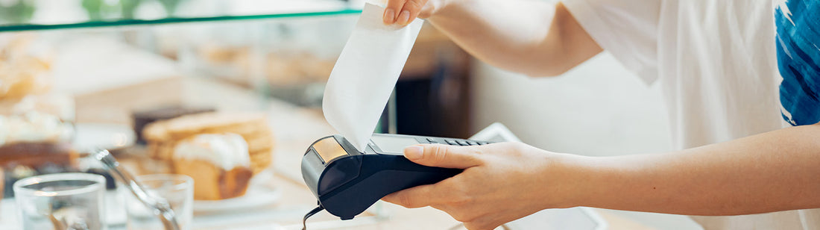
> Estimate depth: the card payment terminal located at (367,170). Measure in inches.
Close to 34.6 inches.
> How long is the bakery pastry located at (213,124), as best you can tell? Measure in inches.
Estimated 6.1 inches.
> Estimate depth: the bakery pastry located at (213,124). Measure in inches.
The bakery pastry located at (213,124) sits about 50.8 inches away.
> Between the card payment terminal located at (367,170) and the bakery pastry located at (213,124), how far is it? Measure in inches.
Close to 18.0 inches.
